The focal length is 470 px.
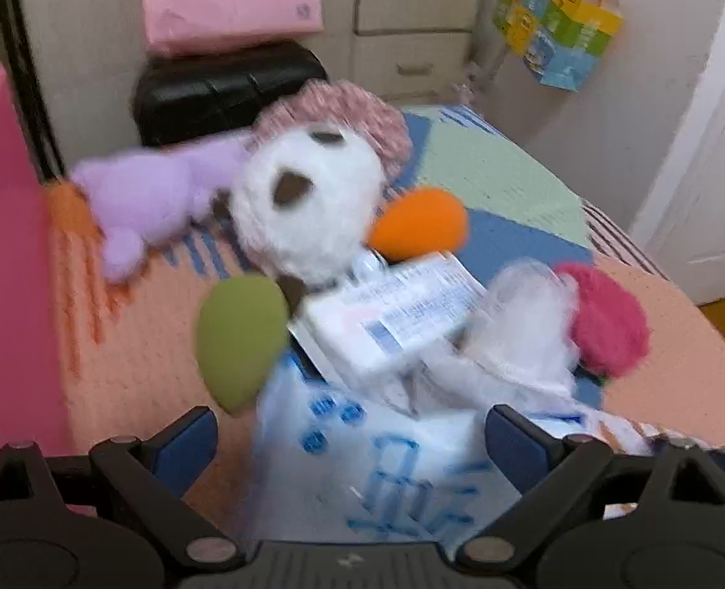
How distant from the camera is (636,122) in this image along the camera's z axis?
2.355ft

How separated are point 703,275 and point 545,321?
1.219 meters

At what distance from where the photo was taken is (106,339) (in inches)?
7.92

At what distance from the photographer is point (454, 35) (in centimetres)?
106.5

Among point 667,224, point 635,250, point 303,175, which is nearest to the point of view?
point 303,175

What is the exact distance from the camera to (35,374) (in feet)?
0.487

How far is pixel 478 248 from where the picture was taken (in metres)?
0.266

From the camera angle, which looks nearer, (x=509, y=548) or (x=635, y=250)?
(x=509, y=548)

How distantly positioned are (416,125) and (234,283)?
9.61 inches

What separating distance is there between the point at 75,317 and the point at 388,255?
0.531 ft

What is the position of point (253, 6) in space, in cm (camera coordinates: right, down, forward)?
(-18.2, -49.5, 69.1)

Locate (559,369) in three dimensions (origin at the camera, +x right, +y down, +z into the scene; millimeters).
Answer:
(76, 28, 169)

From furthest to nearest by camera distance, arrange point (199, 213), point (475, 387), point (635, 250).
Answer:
point (635, 250)
point (199, 213)
point (475, 387)

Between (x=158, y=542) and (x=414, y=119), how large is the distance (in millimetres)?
370

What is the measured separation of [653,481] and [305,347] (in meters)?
0.145

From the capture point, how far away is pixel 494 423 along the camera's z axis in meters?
0.130

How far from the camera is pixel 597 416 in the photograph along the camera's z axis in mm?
198

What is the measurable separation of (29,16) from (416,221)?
88.5 cm

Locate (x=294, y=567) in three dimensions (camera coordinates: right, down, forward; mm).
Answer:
(-9, 36, 54)

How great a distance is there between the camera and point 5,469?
2.78 inches

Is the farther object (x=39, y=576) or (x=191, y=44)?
(x=191, y=44)

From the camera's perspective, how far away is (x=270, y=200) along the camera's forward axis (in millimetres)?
197

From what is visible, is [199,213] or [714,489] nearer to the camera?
[714,489]
